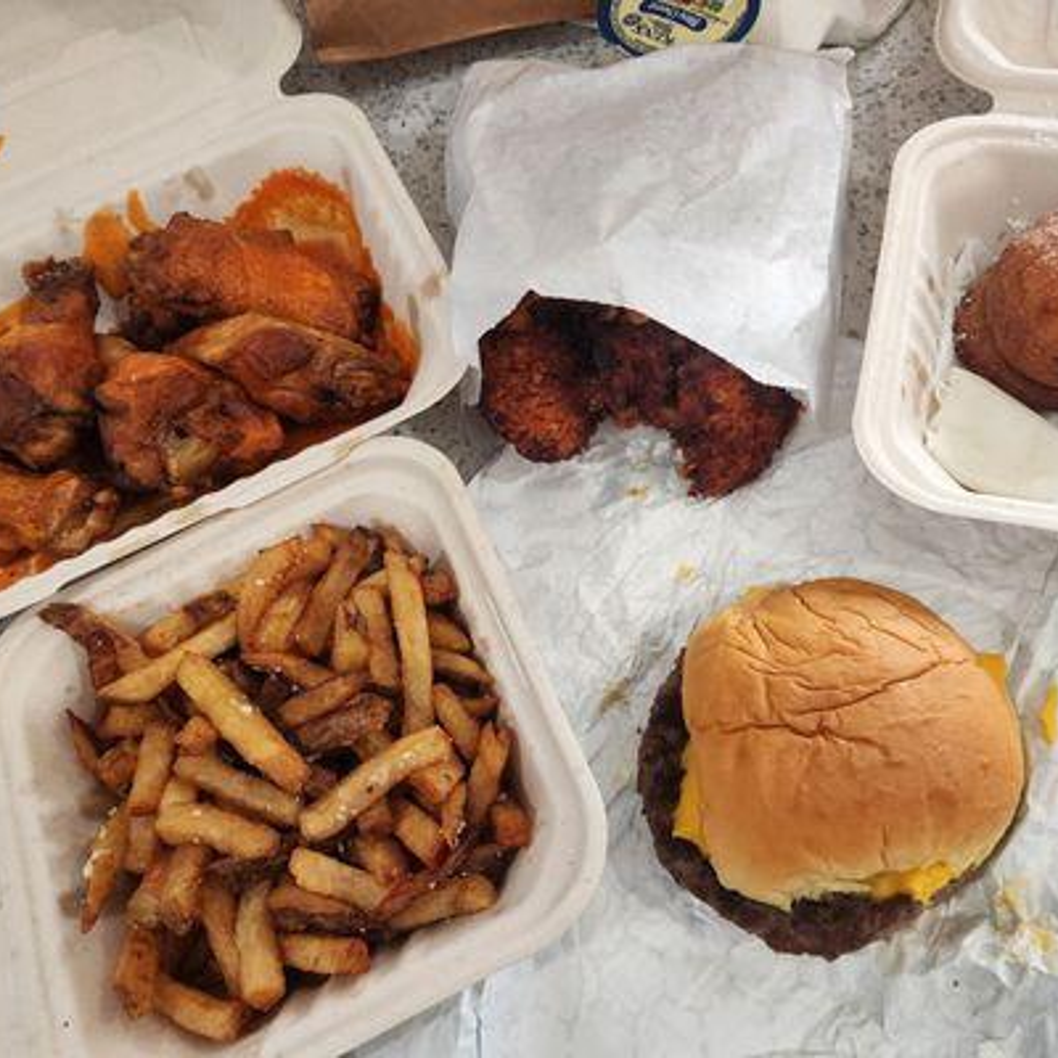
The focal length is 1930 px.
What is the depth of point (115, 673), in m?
0.60
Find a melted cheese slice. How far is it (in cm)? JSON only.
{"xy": [868, 887], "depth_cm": 55.7}
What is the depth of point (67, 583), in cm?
61.3
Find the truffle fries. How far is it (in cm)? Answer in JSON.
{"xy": [292, 776], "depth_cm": 57.3}
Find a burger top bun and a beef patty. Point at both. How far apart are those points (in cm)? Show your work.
Burger top bun: at (845, 741), depth ≈ 54.8 cm
Beef patty: at (702, 879), depth ≈ 57.5 cm
Gap across the image ≈ 5.9 cm
Depth gap = 57.5 - 54.8 = 2.7 cm
Straight-line distance = sqrt(gap across the image^2 + depth gap^2) = sqrt(5.9^2 + 2.7^2) = 6.5 cm
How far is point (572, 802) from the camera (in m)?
0.57
